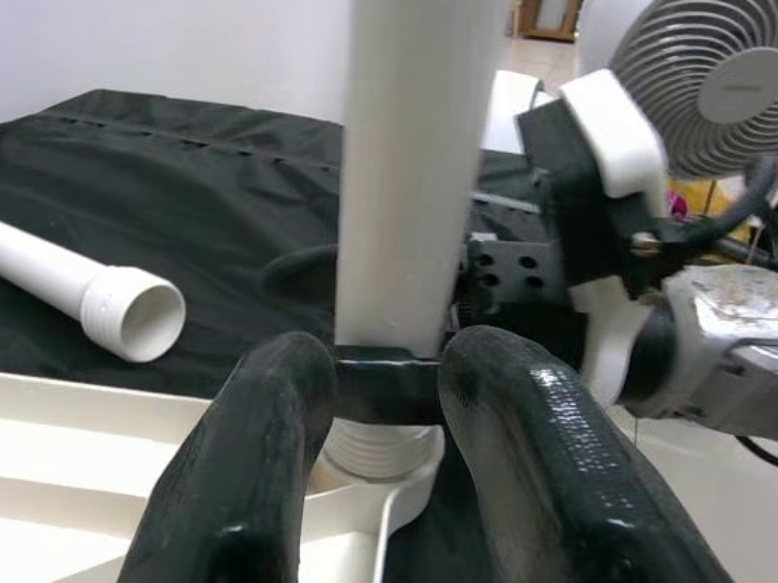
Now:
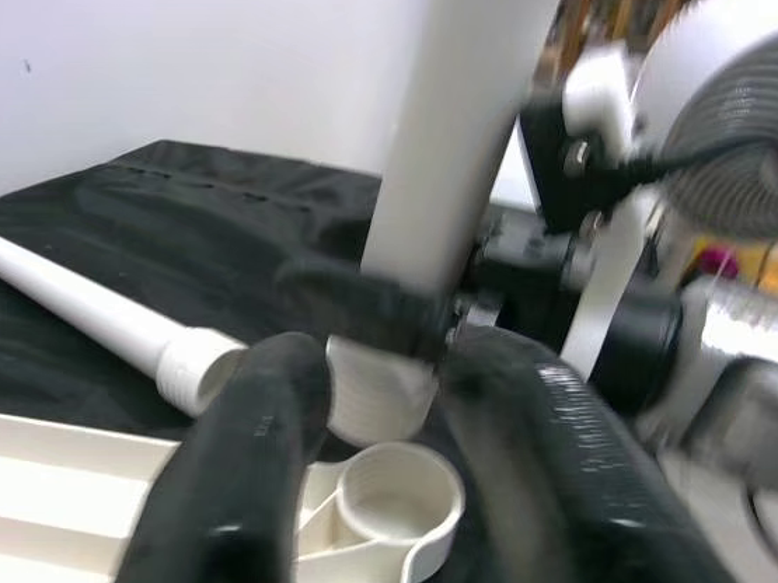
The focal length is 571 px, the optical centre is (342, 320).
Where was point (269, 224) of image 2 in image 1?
[207, 170]
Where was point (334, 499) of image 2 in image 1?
hidden
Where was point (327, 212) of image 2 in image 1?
[268, 156]
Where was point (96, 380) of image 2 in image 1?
[20, 326]
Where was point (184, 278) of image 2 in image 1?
[116, 224]
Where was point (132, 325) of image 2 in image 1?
[54, 267]
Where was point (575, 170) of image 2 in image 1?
moved
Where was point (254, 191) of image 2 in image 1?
[192, 137]
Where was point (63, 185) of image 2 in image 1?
out of view
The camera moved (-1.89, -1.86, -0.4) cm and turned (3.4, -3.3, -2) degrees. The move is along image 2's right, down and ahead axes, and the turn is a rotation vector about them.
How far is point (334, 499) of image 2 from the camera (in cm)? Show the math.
In image 1: hidden, so can't triangulate
Depth by eye ~ 23.8 cm
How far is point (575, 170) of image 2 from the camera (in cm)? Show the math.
In image 1: it moved, so can't triangulate
Depth by eye ~ 15.4 cm
